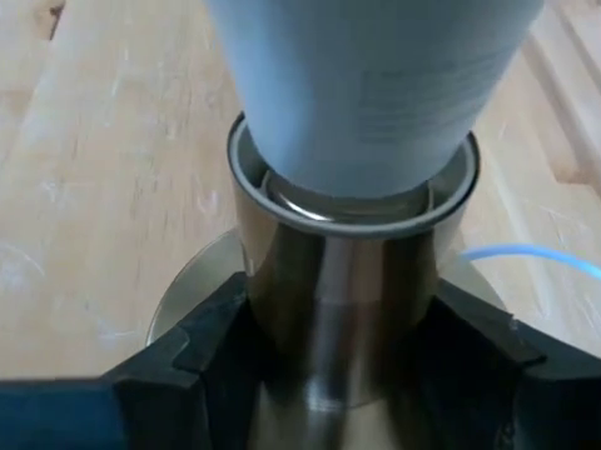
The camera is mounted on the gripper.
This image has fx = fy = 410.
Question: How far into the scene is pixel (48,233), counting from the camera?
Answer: Approx. 18.0 cm.

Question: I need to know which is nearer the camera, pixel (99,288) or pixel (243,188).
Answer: Pixel (243,188).

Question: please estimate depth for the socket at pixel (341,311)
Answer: Approx. 6.8 cm.

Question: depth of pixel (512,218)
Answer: Approx. 23.2 cm.

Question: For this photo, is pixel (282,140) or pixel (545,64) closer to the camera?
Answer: Pixel (282,140).

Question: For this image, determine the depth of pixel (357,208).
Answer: Approx. 5.9 cm.

